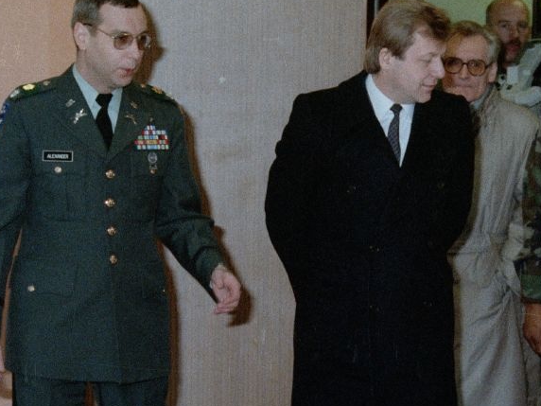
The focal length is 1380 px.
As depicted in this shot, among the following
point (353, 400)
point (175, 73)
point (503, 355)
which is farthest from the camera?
point (175, 73)

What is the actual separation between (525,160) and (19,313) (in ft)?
4.68

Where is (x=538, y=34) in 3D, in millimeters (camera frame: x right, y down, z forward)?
(882, -555, 4538)

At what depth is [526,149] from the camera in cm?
361

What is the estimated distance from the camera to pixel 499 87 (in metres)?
4.27

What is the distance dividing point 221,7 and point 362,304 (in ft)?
5.55

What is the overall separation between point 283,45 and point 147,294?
1.46 meters

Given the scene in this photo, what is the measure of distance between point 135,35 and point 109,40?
3.8 inches

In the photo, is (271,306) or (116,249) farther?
(271,306)

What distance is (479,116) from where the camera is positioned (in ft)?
11.8

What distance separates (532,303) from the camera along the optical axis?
352 cm

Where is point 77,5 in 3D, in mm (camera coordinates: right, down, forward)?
(-401, -410, 2961)

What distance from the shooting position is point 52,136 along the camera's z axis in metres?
2.87

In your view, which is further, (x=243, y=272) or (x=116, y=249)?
(x=243, y=272)

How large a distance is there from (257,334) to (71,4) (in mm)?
1186

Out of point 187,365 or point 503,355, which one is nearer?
point 503,355

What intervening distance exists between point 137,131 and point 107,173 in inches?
5.0

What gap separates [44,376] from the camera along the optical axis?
289 cm

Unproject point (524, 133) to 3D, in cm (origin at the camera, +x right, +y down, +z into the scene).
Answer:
(67, -18, 361)

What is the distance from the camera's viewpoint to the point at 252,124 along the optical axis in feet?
13.8

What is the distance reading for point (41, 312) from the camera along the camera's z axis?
9.45 ft

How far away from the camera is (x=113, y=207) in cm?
290

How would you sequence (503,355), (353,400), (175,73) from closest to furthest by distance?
(353,400)
(503,355)
(175,73)
